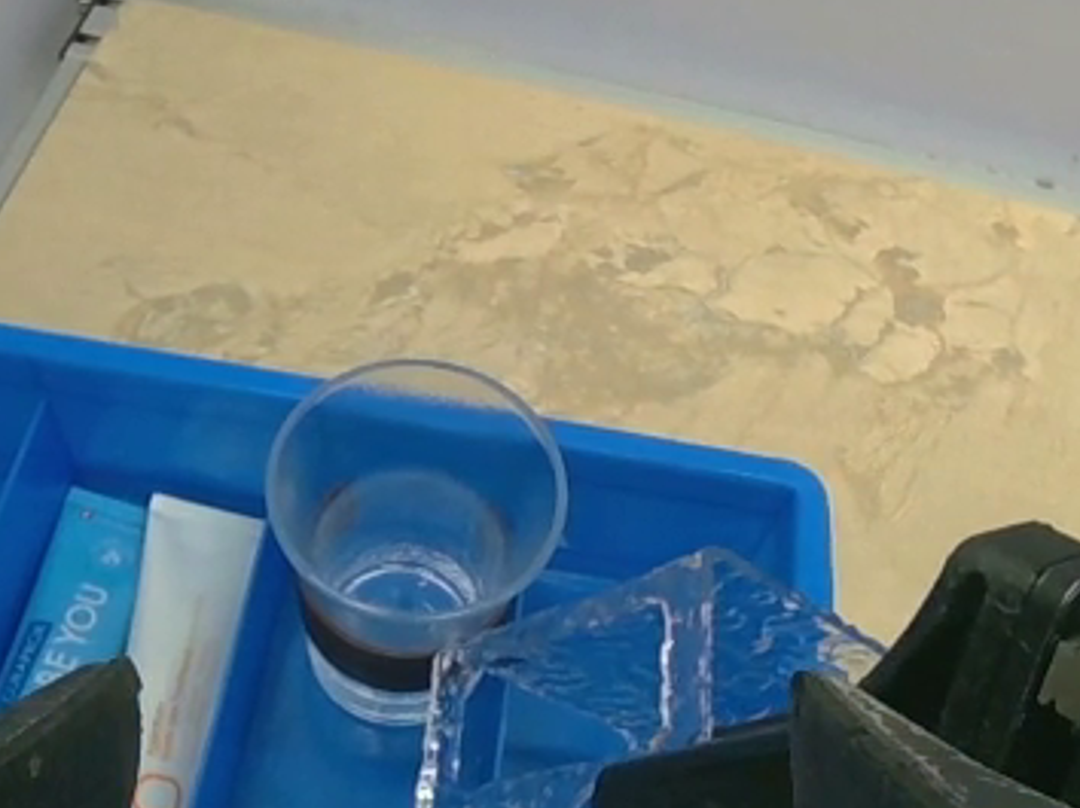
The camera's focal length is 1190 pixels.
Operator: how wide the cup at pixel <416, 492> is? (in cm) Format: JSON
Robot: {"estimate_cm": 8.0}
Operator: camera to the cup at pixel <416, 492> distance pls
(in cm) Format: JSON
Robot: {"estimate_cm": 38.2}
Operator: the depth at the blue toothpaste tube at pixel <74, 623>? (in cm) Format: JSON
Robot: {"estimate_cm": 38.5}
